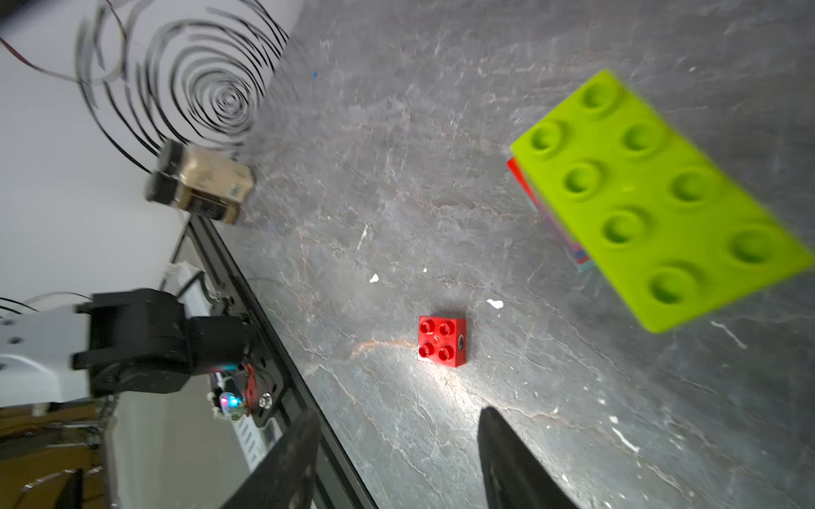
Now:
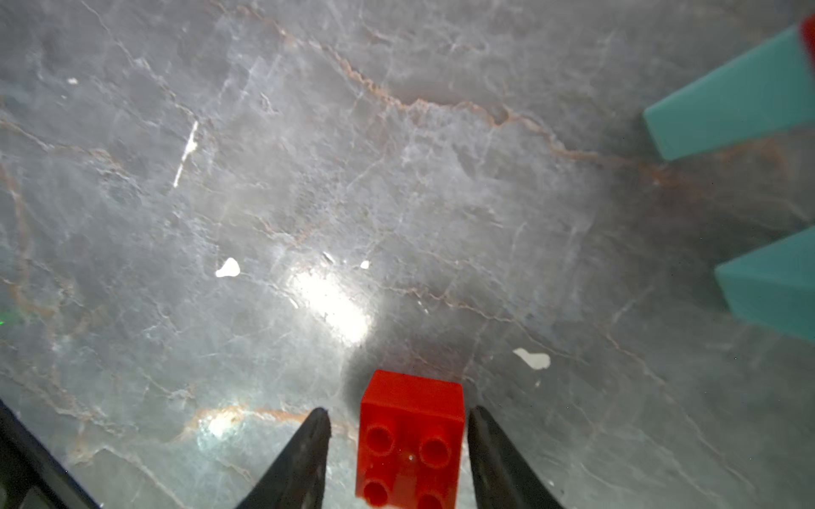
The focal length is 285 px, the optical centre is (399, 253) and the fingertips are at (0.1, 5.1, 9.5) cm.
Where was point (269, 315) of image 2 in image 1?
[388, 296]
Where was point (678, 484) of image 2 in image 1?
[574, 363]
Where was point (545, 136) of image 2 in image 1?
[489, 210]
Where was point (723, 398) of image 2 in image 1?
[585, 314]
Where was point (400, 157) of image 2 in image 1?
[437, 226]
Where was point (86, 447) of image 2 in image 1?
[313, 366]
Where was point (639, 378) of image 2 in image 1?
[544, 308]
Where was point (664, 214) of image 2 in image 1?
[540, 233]
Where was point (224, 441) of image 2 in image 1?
[367, 358]
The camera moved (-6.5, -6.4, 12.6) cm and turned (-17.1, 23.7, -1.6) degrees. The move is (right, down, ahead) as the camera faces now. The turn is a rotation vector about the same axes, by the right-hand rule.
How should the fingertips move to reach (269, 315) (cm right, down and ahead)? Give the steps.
Same point in image 1: (388, 296)
Lens distortion: small
Corrected for the turn = (388, 296) rotated by (17.1, -23.7, 1.6) degrees = (259, 207)
Shift in y = 207 - 315 = -108 px
Pixels from centre = 207 - 253 = -46 px
Depth = (focal length * move down - pixels from centre * move ahead) / shift = (285 * (-6.4) - (-46) * 12.6) / (-108) = (-1824 - (-579.6)) / (-108) = -1244.4 / (-108) = 11.5 cm
Right of the camera ≈ -5.2 cm
Down from the camera ≈ 2.3 cm
From the fingertips = (right, down, depth) - fingertips = (-5.2, 2.3, 11.5) - (0.1, 5.1, 9.5) = (-5.3, -2.8, 2.0) cm
Between the fingers? no
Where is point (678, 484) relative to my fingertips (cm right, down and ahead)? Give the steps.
Same point in image 1: (574, 363)
Lens distortion: small
Corrected for the turn = (574, 363) rotated by (17.1, -23.7, 1.6) degrees = (431, 266)
Shift in x = 431 - 678 = -247 px
Pixels from centre = 431 - 399 = 32 px
Depth = (focal length * move right - pixels from centre * move ahead) / shift = (285 * (-6.5) - 32 * 12.6) / (-247) = (-1852.5 - 403.2) / (-247) = -2255.7 / (-247) = 9.1 cm
Right of the camera ≈ 8.9 cm
Down from the camera ≈ 6.9 cm
From the fingertips = (right, down, depth) - fingertips = (8.9, 6.9, 9.1) - (0.1, 5.1, 9.5) = (8.8, 1.8, -0.4) cm
Between the fingers? no
